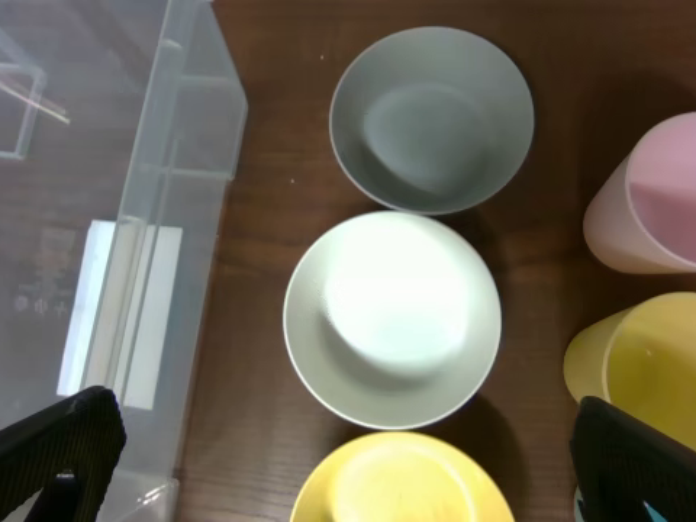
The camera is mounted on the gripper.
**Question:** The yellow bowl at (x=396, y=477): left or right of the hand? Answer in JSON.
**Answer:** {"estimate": "right"}

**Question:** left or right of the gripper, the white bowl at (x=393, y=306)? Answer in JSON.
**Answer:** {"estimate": "right"}

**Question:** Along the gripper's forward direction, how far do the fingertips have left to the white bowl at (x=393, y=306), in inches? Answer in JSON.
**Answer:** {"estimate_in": 7.5}

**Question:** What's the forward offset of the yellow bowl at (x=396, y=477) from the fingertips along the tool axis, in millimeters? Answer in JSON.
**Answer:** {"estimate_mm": 131}

